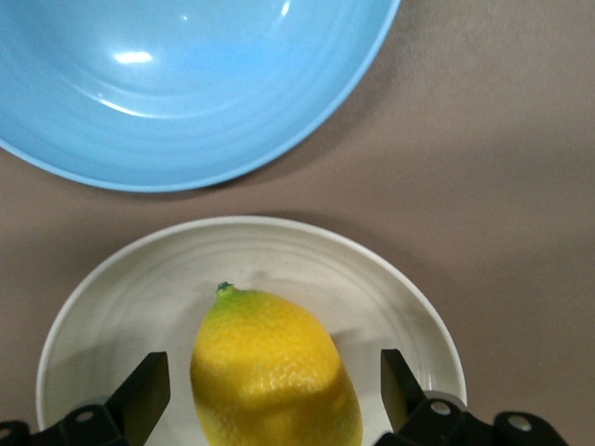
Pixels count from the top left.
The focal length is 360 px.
Q1. Distance of the lemon @ (274, 373) relative to the point at (216, 403)? (Unit: centimeters)
A1. approx. 2.5 cm

Q2. Distance of the beige plate @ (400, 297) relative to the point at (176, 142)? (Unit: centimeters)
A2. approx. 11.6 cm

Q3. Distance of the point at (403, 408) relative to the point at (41, 336)? (Unit: centimeters)
A3. approx. 17.9 cm

Q4. Distance of the point at (93, 423) relative to the point at (554, 96)? (Unit: centimeters)
A4. approx. 20.8 cm

